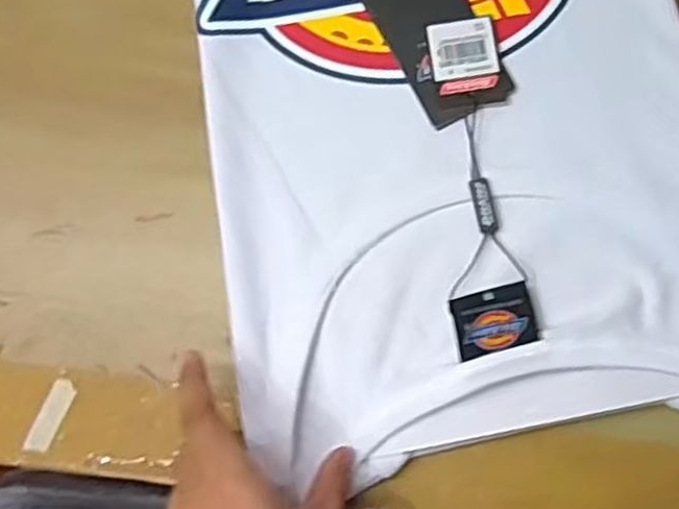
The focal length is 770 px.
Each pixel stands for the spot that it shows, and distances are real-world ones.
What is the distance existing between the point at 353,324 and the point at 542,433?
0.353 ft

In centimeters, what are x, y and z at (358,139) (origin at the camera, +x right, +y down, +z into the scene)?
(1.1, -6.1, 40.8)

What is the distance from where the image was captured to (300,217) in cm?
40.2

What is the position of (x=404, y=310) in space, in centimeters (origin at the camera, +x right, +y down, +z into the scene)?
(3.3, 2.7, 38.2)

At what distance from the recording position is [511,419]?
362mm

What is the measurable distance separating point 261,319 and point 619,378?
17.5 cm

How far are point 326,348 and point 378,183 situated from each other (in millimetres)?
87

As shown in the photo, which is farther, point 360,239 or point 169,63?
point 169,63

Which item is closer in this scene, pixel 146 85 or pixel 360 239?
pixel 360 239

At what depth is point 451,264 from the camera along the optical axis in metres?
0.38

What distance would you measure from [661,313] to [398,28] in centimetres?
20.3

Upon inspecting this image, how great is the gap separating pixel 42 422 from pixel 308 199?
167mm

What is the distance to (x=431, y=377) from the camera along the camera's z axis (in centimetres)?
37.2

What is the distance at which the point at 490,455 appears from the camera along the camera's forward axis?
1.248 feet

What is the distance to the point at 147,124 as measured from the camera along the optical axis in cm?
43.9

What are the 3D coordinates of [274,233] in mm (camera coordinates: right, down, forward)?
(-30, -12, 400)

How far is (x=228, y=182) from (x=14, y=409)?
15.0cm

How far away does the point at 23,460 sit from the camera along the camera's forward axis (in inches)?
16.58

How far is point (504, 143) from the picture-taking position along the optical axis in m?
0.39

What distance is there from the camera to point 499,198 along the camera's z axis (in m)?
0.39
